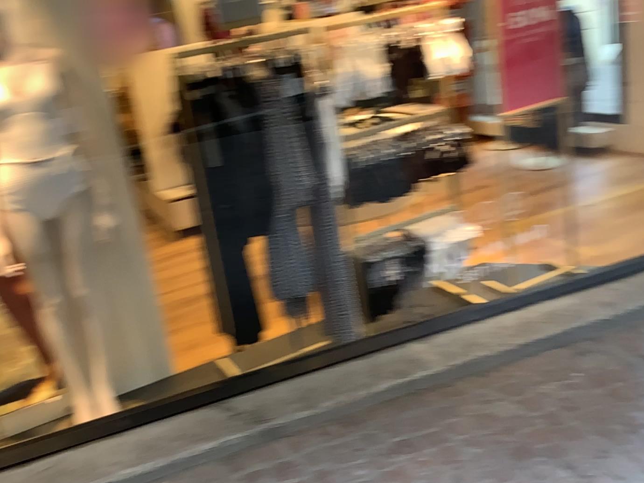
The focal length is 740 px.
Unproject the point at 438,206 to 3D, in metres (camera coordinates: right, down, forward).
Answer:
(0.52, -0.16, 3.34)

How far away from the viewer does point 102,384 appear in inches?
131

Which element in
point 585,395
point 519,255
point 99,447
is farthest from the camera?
point 519,255

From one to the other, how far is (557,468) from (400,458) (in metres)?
0.48

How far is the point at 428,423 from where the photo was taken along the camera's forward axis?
2628mm

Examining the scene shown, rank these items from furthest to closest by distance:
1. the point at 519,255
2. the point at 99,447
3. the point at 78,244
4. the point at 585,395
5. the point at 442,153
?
the point at 519,255 → the point at 442,153 → the point at 78,244 → the point at 585,395 → the point at 99,447

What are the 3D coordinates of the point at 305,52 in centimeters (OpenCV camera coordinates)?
(-6, -76, 295)

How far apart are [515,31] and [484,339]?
4.64ft

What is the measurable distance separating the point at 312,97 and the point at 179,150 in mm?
584

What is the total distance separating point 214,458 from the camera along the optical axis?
2.48 m

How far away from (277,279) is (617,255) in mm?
2531

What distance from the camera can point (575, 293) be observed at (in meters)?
3.36

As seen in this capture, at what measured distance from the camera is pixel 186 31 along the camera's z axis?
2.81 meters

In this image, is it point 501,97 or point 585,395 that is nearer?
point 585,395

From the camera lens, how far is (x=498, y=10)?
3.34 meters

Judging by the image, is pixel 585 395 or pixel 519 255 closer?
pixel 585 395

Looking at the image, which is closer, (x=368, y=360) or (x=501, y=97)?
(x=368, y=360)

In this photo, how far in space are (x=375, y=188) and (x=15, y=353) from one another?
167cm

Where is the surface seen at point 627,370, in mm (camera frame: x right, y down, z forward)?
(1166, 492, 2901)

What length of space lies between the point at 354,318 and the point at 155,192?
3.49ft

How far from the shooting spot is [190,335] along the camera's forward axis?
14.8 ft

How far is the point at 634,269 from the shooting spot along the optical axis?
11.9 feet

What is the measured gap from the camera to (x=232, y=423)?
2572 millimetres
